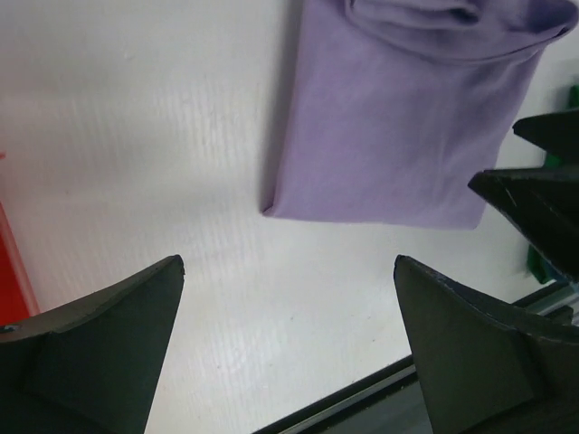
Operator: The surface at (495,301) and the surface at (250,117): how much farther off is the second one?
Robot: 5.5 inches
Operator: Depth-wise, which is further back, the surface at (502,94) or the surface at (559,69)?
Robot: the surface at (559,69)
Operator: Distance from camera to the surface at (573,100) minus distance to the surface at (75,376): what is it?
Robot: 11.9 inches
Operator: Camera distance of the surface at (184,112)?
Robot: 8.3 inches
Operator: How far apart, point to point, are the surface at (573,100) and the surface at (250,117)?
Robot: 14.7 inches
